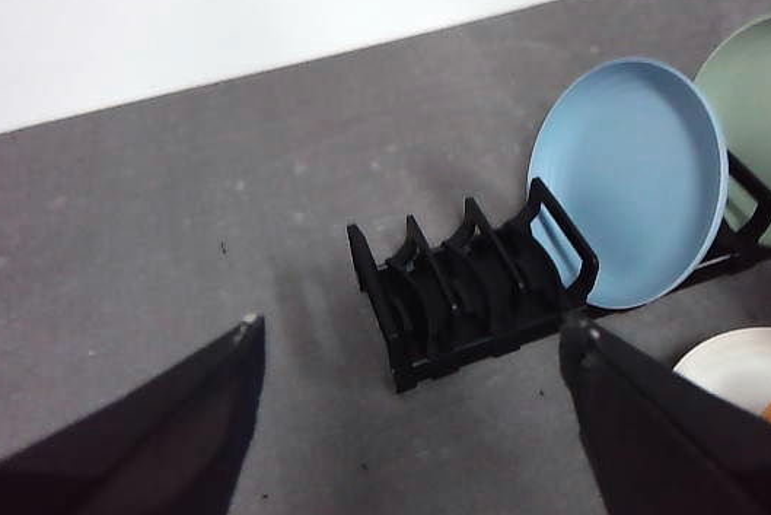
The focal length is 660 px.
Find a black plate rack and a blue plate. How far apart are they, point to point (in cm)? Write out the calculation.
Black plate rack: at (472, 296), depth ≈ 55.9 cm
Blue plate: at (628, 150), depth ≈ 54.3 cm
Difference in the image plane ≈ 17.5 cm
Depth difference = 55.9 - 54.3 = 1.6 cm
Distance = sqrt(difference in the image plane^2 + depth difference^2) = sqrt(17.5^2 + 1.6^2) = 17.6 cm
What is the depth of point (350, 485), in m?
0.477
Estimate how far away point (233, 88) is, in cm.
81.7
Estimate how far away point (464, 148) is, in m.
0.716
